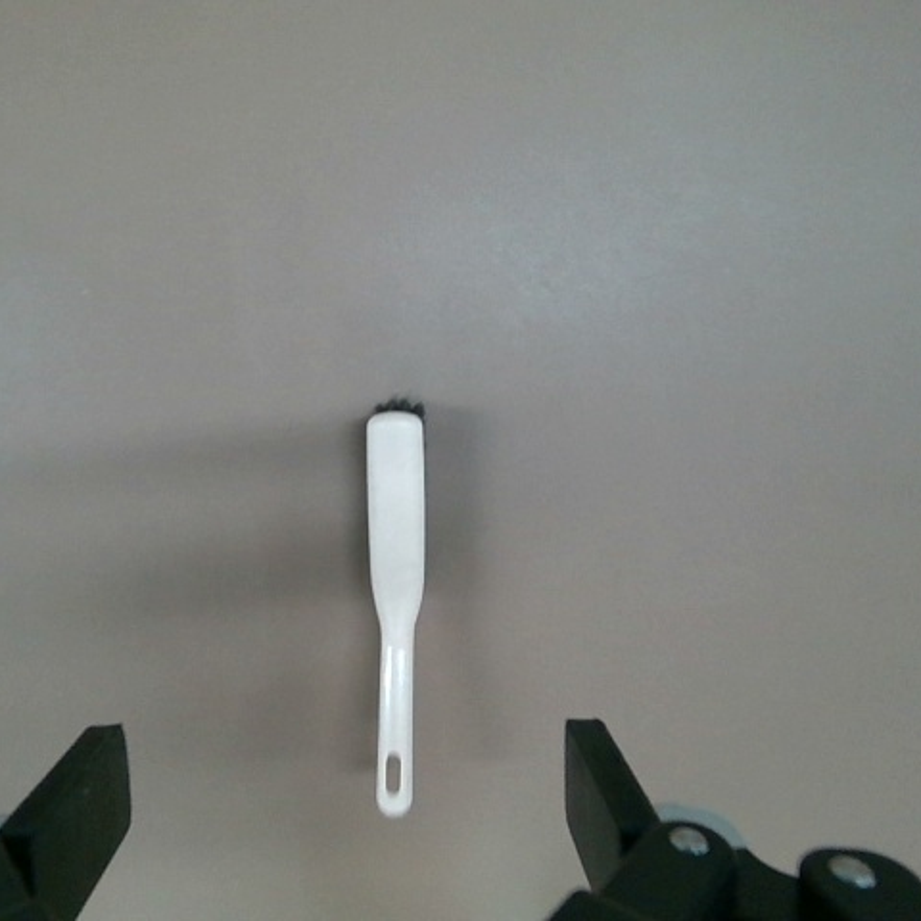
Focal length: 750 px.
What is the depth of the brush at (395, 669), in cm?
54.2
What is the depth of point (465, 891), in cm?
61.6
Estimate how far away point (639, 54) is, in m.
0.493
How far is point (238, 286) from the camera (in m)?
0.536
